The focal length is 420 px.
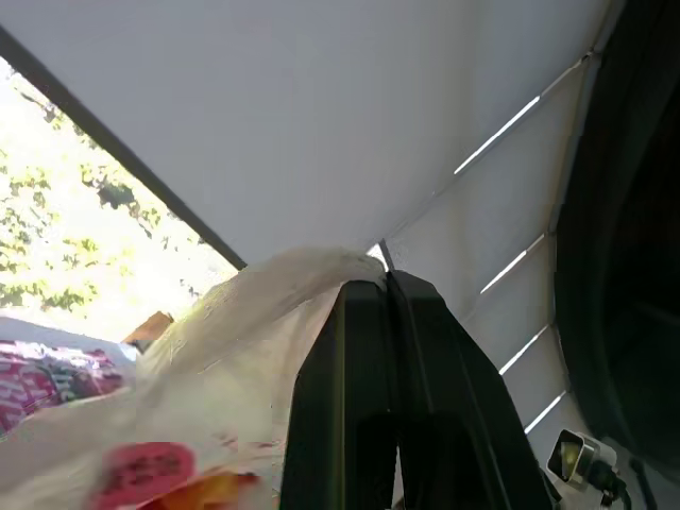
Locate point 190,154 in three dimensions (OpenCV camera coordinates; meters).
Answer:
(-0.284, -0.195, 0.794)

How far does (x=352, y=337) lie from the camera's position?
0.07m

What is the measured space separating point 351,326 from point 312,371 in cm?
1.0

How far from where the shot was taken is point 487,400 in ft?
0.20

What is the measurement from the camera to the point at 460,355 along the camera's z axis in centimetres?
6.9

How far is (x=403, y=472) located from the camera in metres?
0.07

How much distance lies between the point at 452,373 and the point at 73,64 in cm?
71.8

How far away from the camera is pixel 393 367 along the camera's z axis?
2.84 inches

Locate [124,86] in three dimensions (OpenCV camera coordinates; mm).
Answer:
(-337, -267, 647)

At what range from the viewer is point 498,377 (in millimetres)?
66

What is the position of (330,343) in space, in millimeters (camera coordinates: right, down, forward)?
(-2, 15, 73)

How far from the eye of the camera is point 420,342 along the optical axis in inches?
2.76

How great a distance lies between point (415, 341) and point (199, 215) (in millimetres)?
870

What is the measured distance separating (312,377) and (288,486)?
0.02 m

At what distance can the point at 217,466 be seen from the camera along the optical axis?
0.17 m

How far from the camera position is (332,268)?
10.2cm
